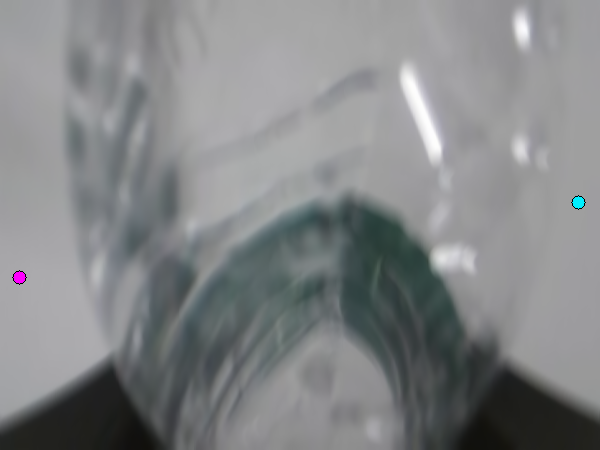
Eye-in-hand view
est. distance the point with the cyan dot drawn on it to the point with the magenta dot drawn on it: 0.38 m.
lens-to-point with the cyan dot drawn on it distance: 0.32 m.
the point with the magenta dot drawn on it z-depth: 0.30 m.
